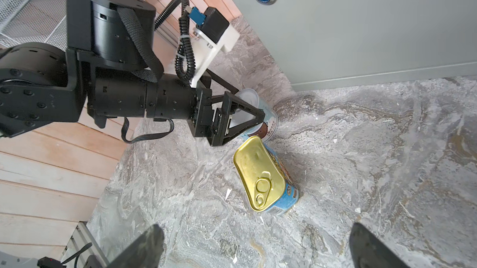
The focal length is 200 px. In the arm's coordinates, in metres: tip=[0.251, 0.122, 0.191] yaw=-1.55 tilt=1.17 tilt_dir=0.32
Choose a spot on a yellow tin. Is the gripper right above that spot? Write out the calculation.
Yellow tin: pixel (271, 189)
Going straight down, the gripper lands at: (347, 252)
Offset right in the picture ≈ -0.063 m
Offset up in the picture ≈ 0.062 m
Picture right, in the arm's axes = (cos(yaw), sin(yaw)) = (cos(-1.55), sin(-1.55)) = (0.021, -1.000)
Picture up, in the arm's axes = (-sin(yaw), cos(yaw)) = (1.000, 0.021)
Move = offset right × picture right + offset up × picture up = -0.063 × (0.021, -1.000) + 0.062 × (1.000, 0.021) = (0.061, 0.064) m
Goal = tip + move = (0.251, 0.122) + (0.061, 0.064) = (0.312, 0.186) m
Distance to move = √(0.061² + 0.064²) = 0.088 m
Lined up (within 0.02 m)? 0.088 ≥ 0.02, so no
